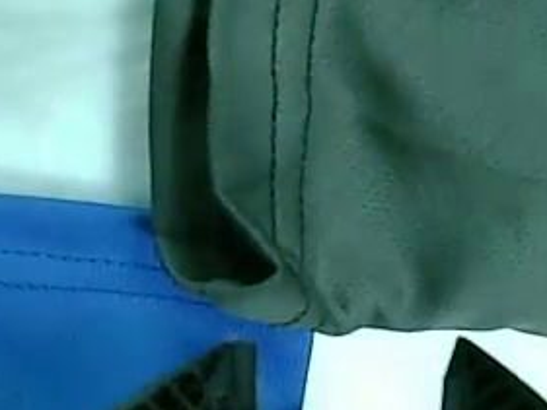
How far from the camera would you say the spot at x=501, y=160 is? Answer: Depth: 16.0 centimeters.
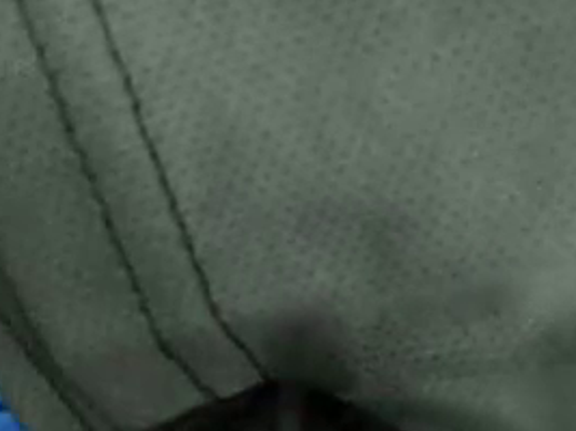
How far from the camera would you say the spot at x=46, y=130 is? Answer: Depth: 10.3 centimeters.
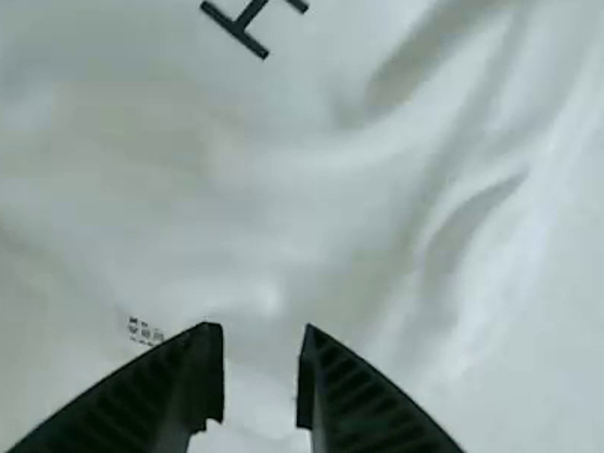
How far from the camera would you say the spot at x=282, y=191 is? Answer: Depth: 19.1 centimeters.
